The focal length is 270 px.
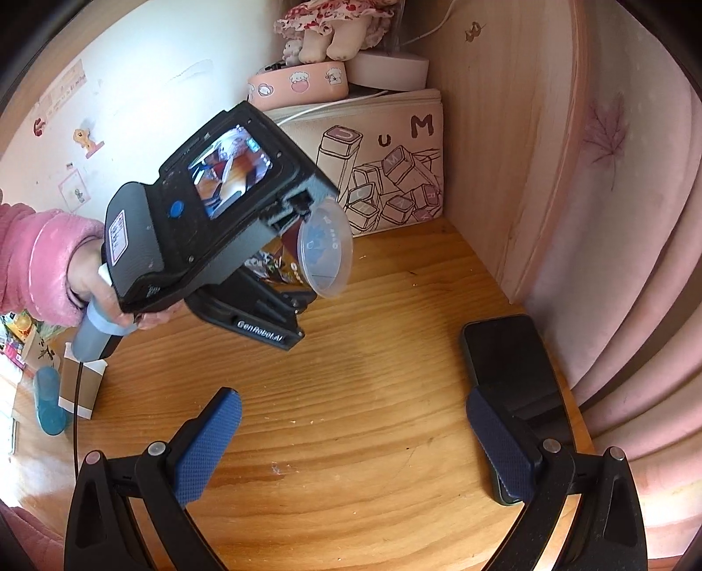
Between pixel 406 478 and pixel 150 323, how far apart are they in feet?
0.618

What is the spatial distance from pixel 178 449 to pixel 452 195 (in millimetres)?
326

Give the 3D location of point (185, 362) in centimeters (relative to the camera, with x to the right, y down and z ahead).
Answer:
(-17.4, 5.3, 23.6)

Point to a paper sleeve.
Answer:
[86, 386]

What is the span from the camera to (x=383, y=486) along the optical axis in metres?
0.154

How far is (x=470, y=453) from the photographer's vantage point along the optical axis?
0.519ft

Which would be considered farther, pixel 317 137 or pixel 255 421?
pixel 317 137

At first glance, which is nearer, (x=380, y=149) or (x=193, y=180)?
(x=193, y=180)

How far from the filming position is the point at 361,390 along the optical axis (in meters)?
0.200

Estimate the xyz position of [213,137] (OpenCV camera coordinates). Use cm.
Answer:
(-8.5, -10.3, 12.1)

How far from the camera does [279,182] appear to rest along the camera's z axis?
11.1cm

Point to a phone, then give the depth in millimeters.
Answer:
(509,364), 181 millimeters

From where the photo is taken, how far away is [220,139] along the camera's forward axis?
119mm

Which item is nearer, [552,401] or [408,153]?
[552,401]

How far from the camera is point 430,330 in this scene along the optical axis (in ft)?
0.737

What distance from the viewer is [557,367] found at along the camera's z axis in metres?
0.181

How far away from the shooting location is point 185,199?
11.7 cm

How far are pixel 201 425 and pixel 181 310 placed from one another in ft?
0.861

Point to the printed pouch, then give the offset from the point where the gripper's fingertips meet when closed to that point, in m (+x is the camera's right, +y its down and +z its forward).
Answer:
[394,175], offset (0.040, -0.179, 0.131)

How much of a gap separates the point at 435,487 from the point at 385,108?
1.009 ft
